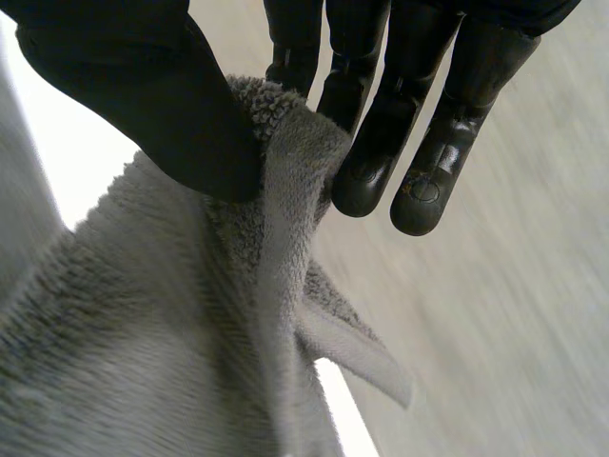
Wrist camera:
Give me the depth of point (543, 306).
507 millimeters.
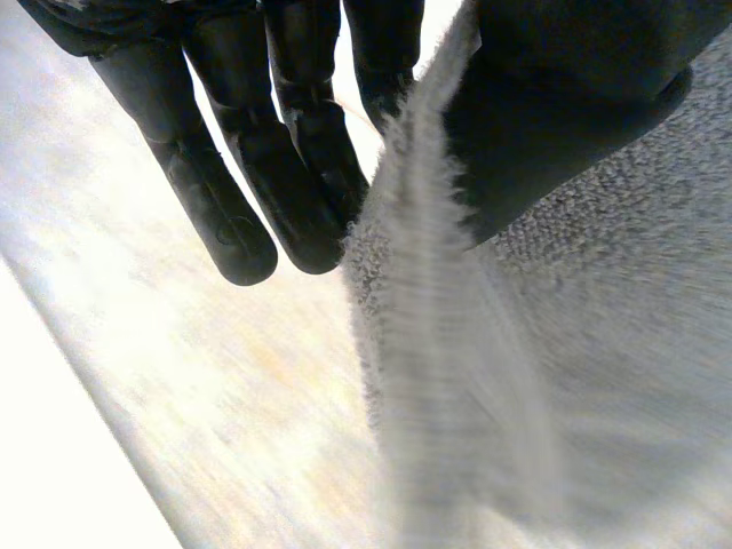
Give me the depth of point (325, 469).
536 millimeters.
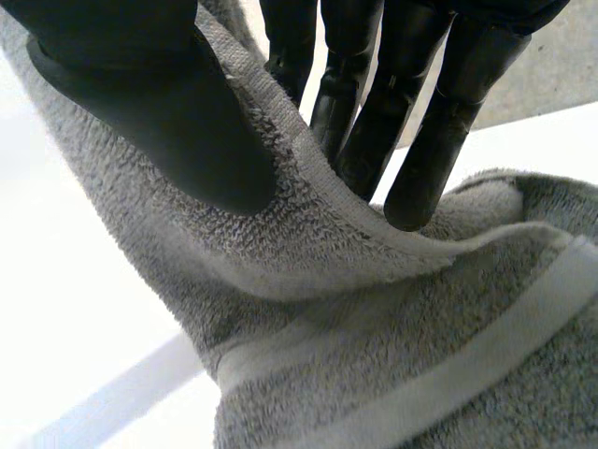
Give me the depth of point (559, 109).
568 millimeters.
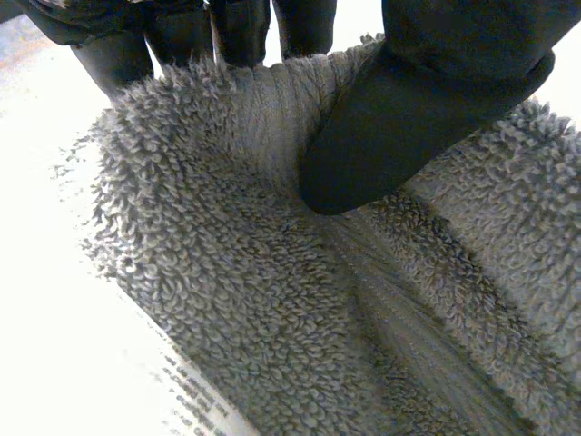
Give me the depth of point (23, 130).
907 millimeters.
